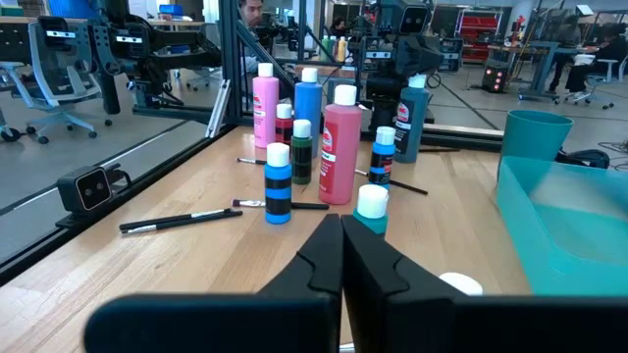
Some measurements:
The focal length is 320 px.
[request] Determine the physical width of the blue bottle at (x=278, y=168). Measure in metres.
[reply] approx. 0.031 m
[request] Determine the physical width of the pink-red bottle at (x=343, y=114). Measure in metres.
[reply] approx. 0.046 m
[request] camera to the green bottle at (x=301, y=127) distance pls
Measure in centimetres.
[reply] approx. 48.2 cm
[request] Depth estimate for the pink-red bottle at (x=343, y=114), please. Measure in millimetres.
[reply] approx. 400 mm
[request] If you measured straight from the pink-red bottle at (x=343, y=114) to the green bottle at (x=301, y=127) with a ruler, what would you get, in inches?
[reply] approx. 3.9 in
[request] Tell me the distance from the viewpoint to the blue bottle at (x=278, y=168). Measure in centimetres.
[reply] approx. 38.1 cm
